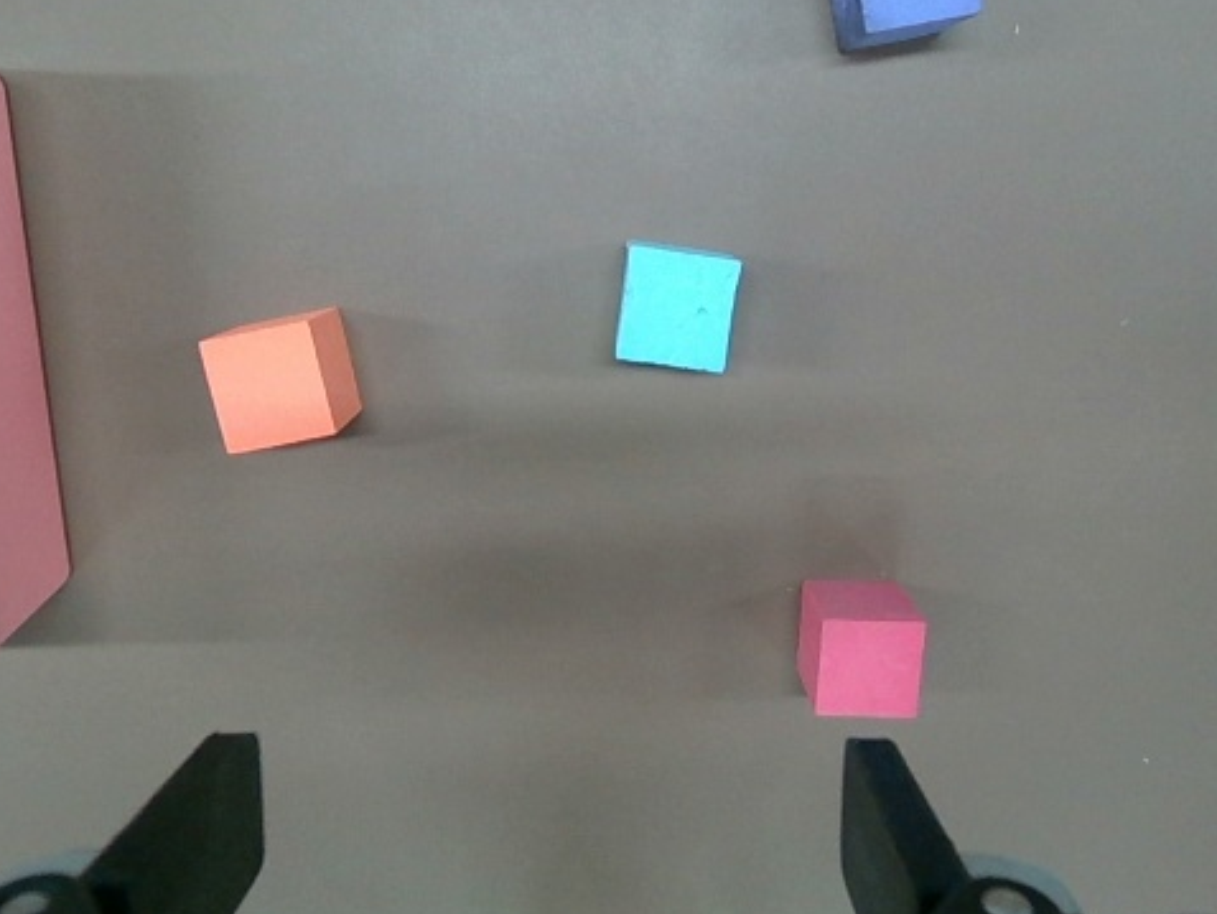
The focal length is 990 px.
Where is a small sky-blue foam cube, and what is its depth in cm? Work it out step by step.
Pixel: (675, 319)
Endpoints: (670, 365), (685, 251)
Size in pixels = √((685 - 670)² + (365 - 251)²) = 115 px
Physical size ≈ 5.9 cm
Distance from the camera = focal length · physical size / size in pixels = 990 · 5.9 / 115 = 50.8 cm
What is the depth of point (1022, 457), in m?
0.589
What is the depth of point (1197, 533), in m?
0.599
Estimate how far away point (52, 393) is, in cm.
57.6
